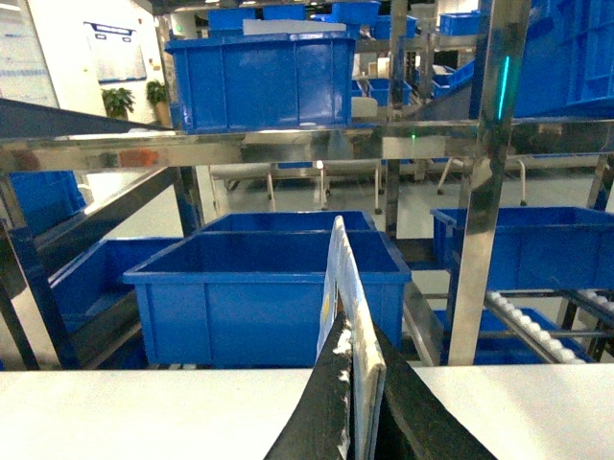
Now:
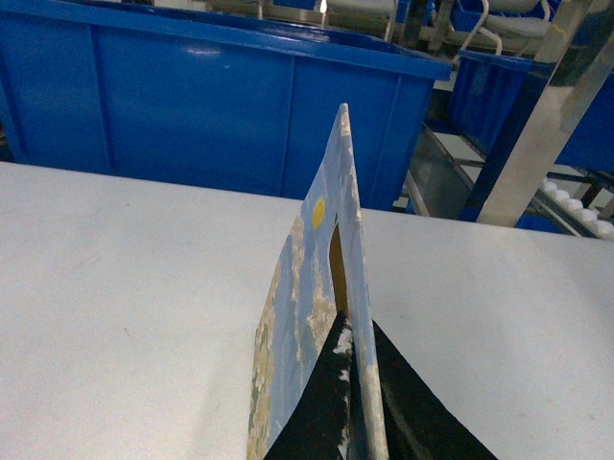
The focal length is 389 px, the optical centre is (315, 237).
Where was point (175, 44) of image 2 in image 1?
[250, 285]
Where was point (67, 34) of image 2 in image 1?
[190, 288]
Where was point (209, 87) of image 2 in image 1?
[271, 305]
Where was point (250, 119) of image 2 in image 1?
[297, 319]
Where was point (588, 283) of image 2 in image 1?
[520, 398]
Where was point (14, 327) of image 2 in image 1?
out of view
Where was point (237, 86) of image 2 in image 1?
[288, 302]
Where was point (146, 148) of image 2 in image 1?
[233, 343]
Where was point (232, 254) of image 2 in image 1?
hidden
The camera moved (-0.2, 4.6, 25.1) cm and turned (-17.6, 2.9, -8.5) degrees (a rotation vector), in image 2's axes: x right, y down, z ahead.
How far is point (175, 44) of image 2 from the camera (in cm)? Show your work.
Same point in image 1: (250, 285)
Lens distortion: small
Corrected for the turn = (250, 285) rotated by (17.6, -2.9, 8.5) degrees = (231, 153)
Disparity in y = 153 − 44 = 109 px
Pixels from centre = 153 − 237 = -84 px
Depth = (focal length × move down − pixels from centre × move ahead) ÷ disparity = (389 × 4.6 − (-84) × 25.1) ÷ 109 = (1789.4 − (-2108.4)) ÷ 109 = 3897.8 ÷ 109 = 35.8 cm
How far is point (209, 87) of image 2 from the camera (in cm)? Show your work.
Same point in image 1: (271, 305)
Lens distortion: small
Corrected for the turn = (271, 305) rotated by (17.6, -2.9, 8.5) degrees = (250, 176)
Disparity in y = 176 − 87 = 89 px
Pixels from centre = 176 − 237 = -61 px
Depth = (focal length × move down − pixels from centre × move ahead) ÷ disparity = (389 × 4.6 − (-61) × 25.1) ÷ 89 = (1789.4 − (-1531.1)) ÷ 89 = 3320.5 ÷ 89 = 37.3 cm
